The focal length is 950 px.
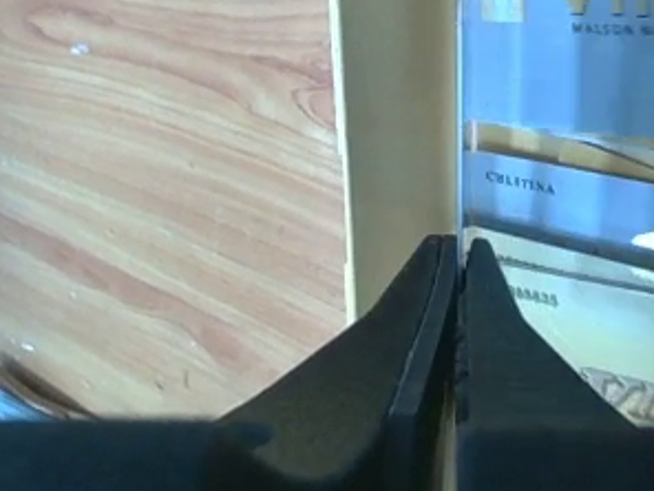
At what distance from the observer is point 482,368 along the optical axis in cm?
9.1

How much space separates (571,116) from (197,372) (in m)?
0.20

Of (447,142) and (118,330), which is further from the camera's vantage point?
(118,330)

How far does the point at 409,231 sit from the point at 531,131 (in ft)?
0.14

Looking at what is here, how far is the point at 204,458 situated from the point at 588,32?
0.523 ft

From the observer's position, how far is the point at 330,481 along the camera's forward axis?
44 millimetres

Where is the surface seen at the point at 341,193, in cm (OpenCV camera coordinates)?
(0.5, -1.5, 26.7)

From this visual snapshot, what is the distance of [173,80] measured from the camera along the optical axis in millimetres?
299

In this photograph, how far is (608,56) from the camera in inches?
6.98

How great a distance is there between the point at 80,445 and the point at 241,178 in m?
0.26

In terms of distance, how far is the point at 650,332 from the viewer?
0.639ft

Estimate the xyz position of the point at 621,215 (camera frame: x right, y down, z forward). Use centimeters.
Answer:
(6.0, -0.6, 18.9)

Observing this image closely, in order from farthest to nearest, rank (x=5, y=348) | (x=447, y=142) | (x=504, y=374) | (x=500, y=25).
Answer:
(x=5, y=348), (x=447, y=142), (x=500, y=25), (x=504, y=374)

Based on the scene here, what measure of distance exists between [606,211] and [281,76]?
4.30 inches

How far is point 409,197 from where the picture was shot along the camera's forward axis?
8.70 inches

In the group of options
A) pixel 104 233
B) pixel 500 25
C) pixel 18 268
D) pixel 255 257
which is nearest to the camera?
pixel 500 25

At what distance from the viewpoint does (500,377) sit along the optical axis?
0.294 ft

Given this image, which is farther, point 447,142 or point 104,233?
point 104,233

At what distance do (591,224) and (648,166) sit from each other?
0.02 metres

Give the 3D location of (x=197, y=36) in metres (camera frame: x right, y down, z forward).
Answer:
(-0.037, -0.061, 0.284)

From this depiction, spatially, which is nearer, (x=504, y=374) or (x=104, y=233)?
(x=504, y=374)

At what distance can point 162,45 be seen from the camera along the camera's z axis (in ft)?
0.97

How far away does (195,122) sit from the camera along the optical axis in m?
0.30
